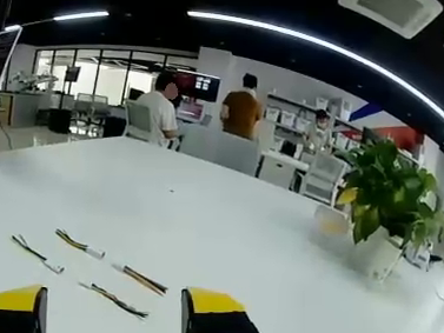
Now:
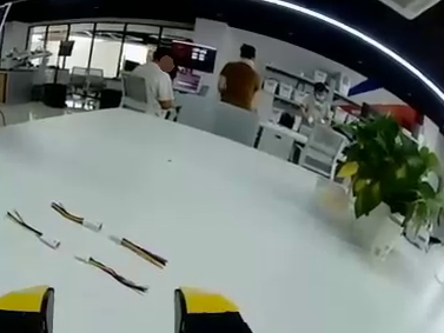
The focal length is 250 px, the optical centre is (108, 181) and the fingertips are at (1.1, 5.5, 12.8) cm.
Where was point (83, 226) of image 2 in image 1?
[86, 253]
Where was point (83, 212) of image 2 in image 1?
[85, 240]
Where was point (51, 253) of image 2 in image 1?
[54, 278]
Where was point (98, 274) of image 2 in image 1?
[100, 300]
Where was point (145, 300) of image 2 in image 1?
[146, 326]
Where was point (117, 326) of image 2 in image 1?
out of view
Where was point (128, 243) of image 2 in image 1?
[130, 271]
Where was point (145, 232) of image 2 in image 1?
[147, 260]
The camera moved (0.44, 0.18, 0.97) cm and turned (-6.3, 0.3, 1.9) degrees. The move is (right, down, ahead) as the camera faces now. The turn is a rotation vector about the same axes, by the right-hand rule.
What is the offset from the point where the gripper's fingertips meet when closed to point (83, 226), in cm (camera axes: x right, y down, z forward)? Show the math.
Match in image 1: (86, 253)
Lens distortion: small
Corrected for the turn = (86, 253) rotated by (6.3, -0.3, -1.9) degrees = (87, 225)
Shift in x = 87 - 83 = 4 px, too small to triangulate
Estimated depth ≈ 34.9 cm
Right of the camera ≈ -3.6 cm
Down from the camera ≈ 6.4 cm
Offset = (right, down, depth) - fingertips = (-3.6, 6.4, 34.9) - (1.1, 5.5, 12.8) = (-4.7, 0.9, 22.1) cm
Between the fingers? no
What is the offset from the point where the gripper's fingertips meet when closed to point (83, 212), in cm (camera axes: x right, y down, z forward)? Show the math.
Match in image 1: (85, 240)
Lens distortion: small
Corrected for the turn = (85, 240) rotated by (6.3, -0.3, -1.9) degrees = (86, 212)
Shift in x = 86 - 83 = 3 px, too small to triangulate
Estimated depth ≈ 37.9 cm
Right of the camera = (x - centre x) · depth / focal length = (83 - 108) · 37.9 / 250 = -3.8 cm
Down from the camera = (y - centre y) · depth / focal length = (212 - 181) · 37.9 / 250 = 4.7 cm
Offset = (right, down, depth) - fingertips = (-3.8, 4.7, 37.9) - (1.1, 5.5, 12.8) = (-4.9, -0.8, 25.1) cm
Between the fingers? no
